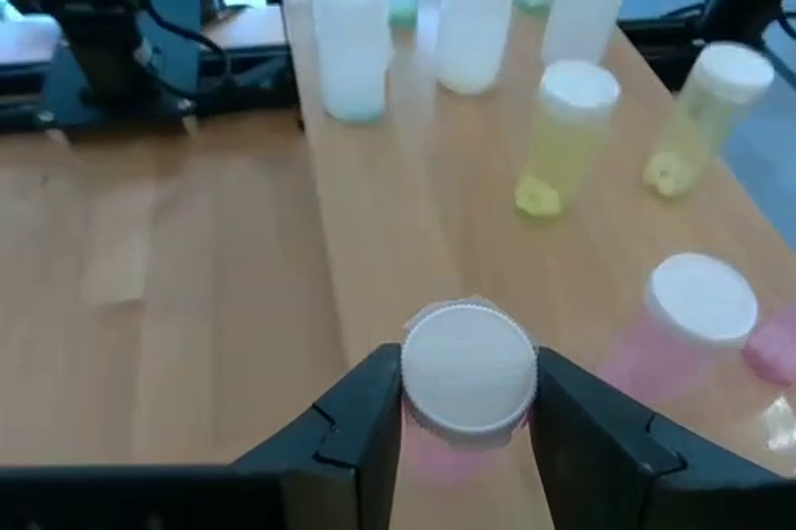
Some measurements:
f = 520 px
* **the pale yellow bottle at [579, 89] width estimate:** 2.5 centimeters
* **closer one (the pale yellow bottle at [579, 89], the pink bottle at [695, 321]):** the pink bottle
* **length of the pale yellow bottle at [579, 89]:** 6.4 centimeters
